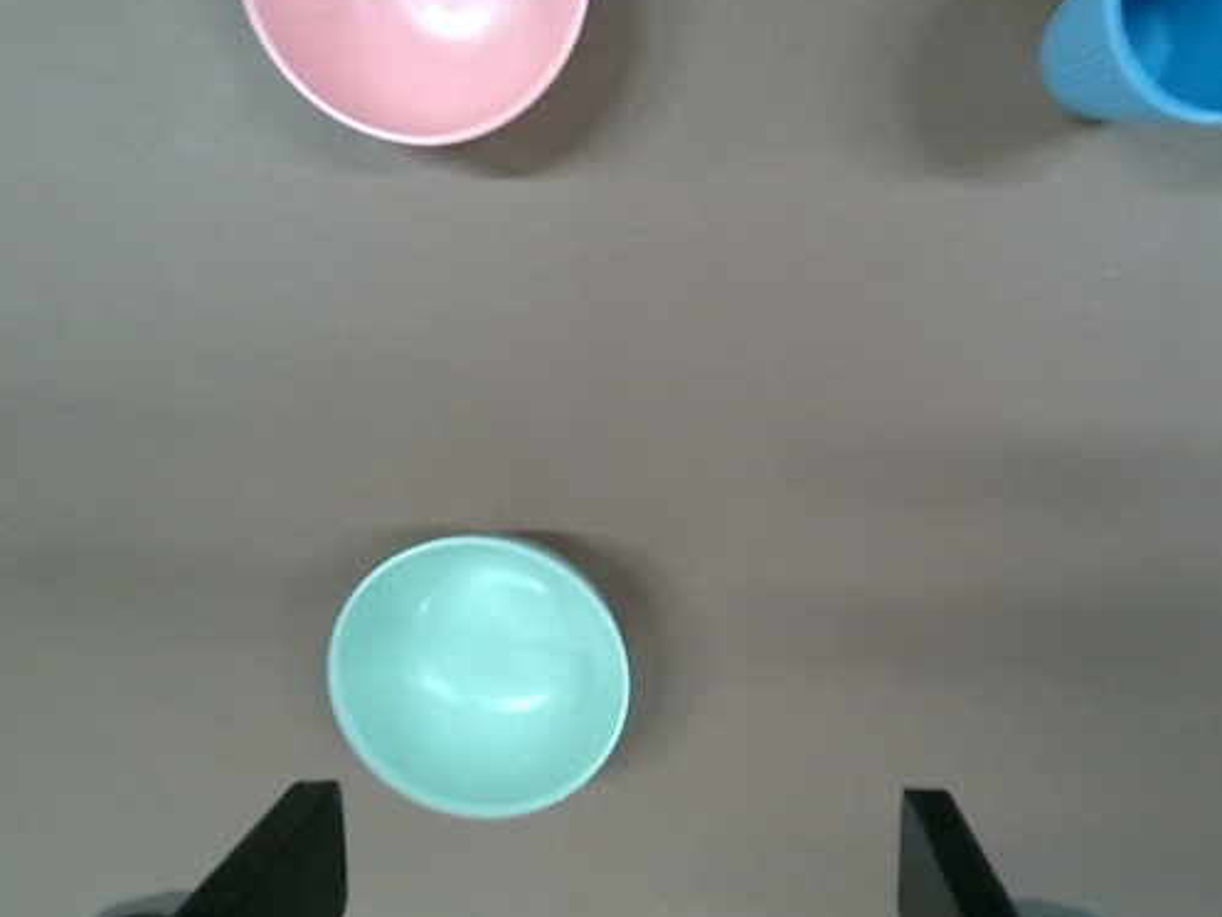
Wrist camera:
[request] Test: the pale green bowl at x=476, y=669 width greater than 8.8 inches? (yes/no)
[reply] no
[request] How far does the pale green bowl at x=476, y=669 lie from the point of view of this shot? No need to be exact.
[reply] 19 inches.
